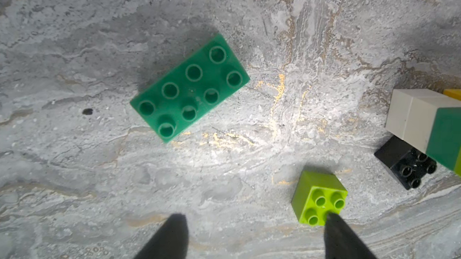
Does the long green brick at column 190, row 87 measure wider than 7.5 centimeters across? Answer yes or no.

No.

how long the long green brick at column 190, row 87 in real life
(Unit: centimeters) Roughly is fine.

6 centimeters, roughly.

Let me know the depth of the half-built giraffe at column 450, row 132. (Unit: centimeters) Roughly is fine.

The camera is 14 centimeters from the half-built giraffe at column 450, row 132.

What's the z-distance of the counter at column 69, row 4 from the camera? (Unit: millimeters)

About 130 millimeters.

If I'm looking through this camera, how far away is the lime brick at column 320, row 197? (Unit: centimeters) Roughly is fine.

It's roughly 17 centimeters from the lens.

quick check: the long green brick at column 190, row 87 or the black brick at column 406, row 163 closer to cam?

Pretty sure it's the long green brick.

